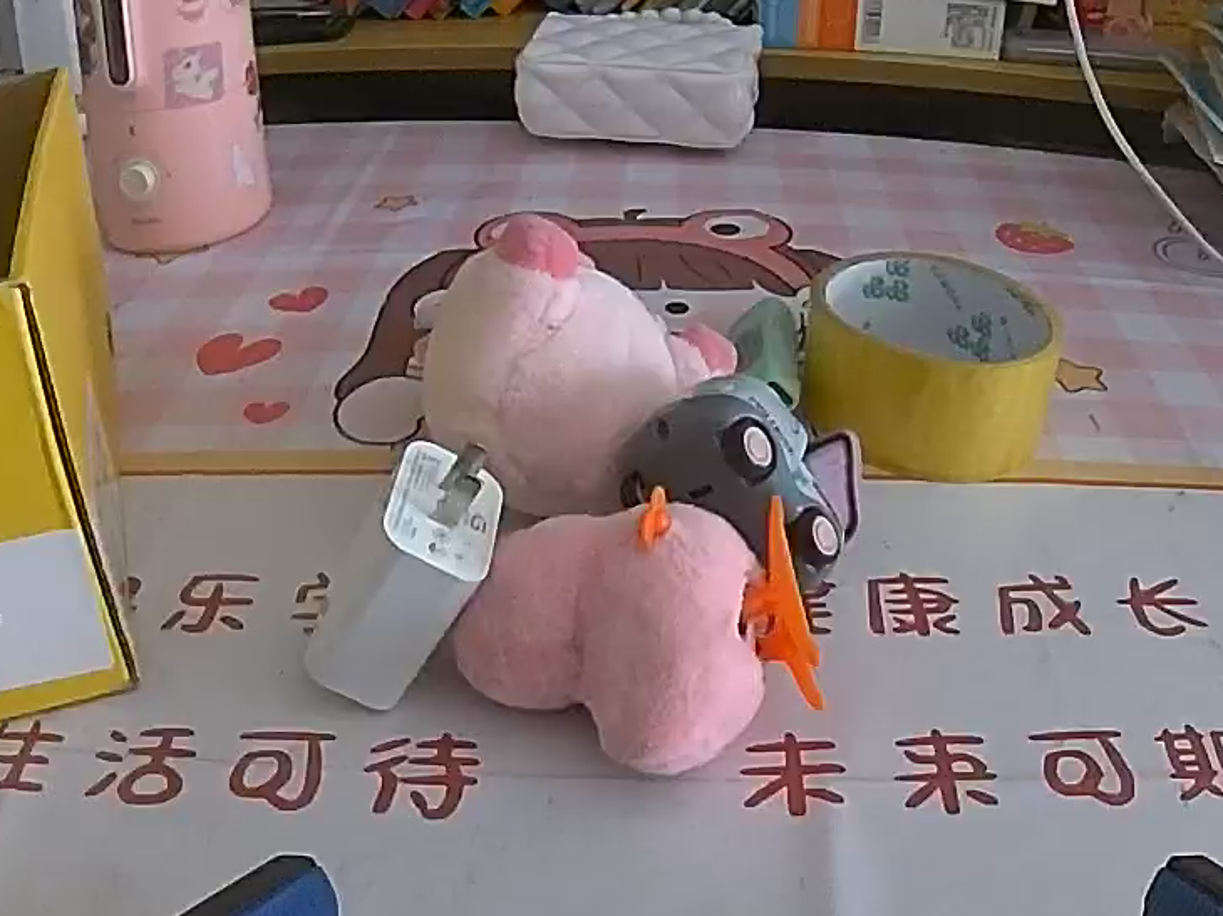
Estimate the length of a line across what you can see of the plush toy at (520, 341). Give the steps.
True size ≈ 6.5 cm
Endpoints: (451, 284), (631, 432)
Apparent size = √((631 − 451)² + (432 − 284)²) = 233 px
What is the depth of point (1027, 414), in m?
0.392
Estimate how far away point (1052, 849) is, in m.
0.278
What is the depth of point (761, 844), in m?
0.276
